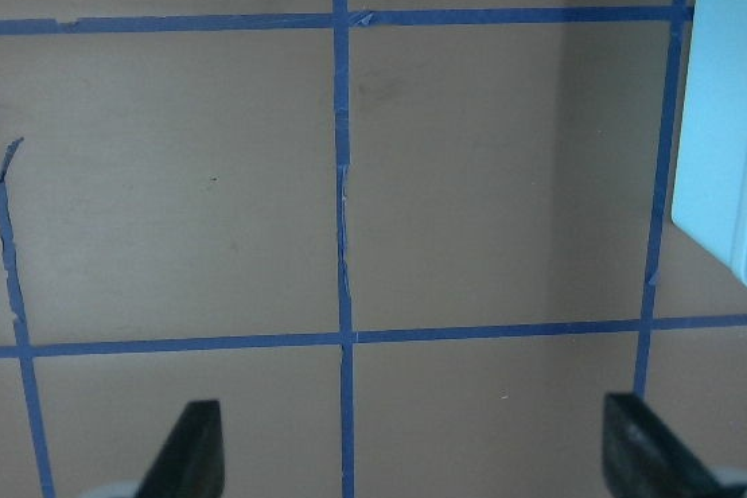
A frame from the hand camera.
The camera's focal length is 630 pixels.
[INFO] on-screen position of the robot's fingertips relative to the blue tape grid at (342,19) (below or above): below
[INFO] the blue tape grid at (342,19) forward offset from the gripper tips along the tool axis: 28.6 centimeters
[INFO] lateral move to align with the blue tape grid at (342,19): left 2.6 centimeters
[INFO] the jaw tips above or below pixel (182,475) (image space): above
